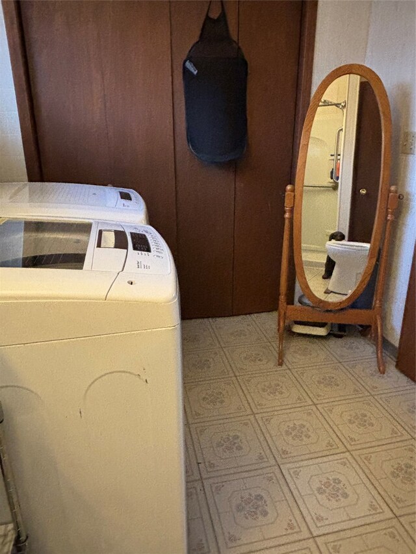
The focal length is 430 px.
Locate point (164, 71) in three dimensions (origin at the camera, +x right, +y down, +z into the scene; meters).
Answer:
(-0.21, -0.99, 2.06)

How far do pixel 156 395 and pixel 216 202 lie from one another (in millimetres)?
1581

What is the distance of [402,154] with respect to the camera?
6.49 ft

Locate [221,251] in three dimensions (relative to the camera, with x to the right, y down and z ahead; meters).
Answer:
(0.08, -0.14, 2.42)

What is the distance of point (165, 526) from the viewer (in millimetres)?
1015

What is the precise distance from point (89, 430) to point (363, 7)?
227 cm

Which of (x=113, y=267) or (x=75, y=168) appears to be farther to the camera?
(x=75, y=168)

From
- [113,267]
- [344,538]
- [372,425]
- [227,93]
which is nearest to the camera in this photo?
[113,267]

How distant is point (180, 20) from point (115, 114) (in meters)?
0.53

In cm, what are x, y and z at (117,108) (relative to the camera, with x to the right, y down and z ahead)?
(-44, -82, 208)

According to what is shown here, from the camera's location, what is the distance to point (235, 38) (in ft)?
6.76

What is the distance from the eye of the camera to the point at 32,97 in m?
2.00

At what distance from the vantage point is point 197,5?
199 centimetres

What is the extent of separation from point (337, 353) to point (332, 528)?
1.01m

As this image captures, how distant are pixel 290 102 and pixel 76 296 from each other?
1.85 m

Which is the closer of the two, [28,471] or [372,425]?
[28,471]

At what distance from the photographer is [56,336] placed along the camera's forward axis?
2.65 feet

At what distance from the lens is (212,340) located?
2299 millimetres

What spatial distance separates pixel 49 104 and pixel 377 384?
6.58 feet

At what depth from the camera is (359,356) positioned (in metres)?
2.14

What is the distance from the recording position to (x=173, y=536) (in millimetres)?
1031

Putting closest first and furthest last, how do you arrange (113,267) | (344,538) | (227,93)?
(113,267) → (344,538) → (227,93)

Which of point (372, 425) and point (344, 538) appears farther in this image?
point (372, 425)
